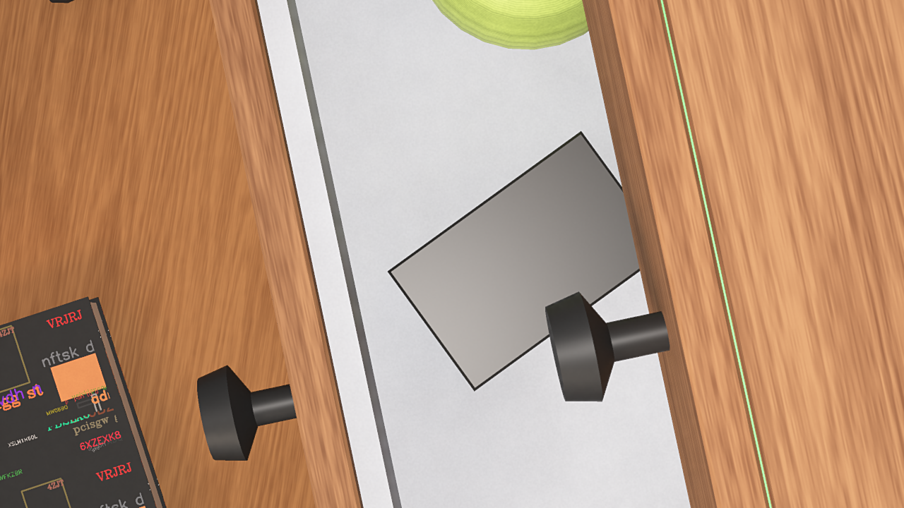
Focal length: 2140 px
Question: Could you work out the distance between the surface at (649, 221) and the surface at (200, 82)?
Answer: 16.5 inches

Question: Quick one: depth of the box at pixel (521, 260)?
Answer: 24.2 inches

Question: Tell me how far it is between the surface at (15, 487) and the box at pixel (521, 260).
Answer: 13.2 inches

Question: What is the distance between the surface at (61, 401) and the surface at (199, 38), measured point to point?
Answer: 6.4 inches

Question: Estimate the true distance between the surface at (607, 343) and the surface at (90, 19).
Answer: 17.2 inches

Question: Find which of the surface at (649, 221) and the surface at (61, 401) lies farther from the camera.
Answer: the surface at (61, 401)

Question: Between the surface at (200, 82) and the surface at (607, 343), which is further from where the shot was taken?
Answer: the surface at (200, 82)

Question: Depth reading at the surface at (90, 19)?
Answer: 35.4 inches

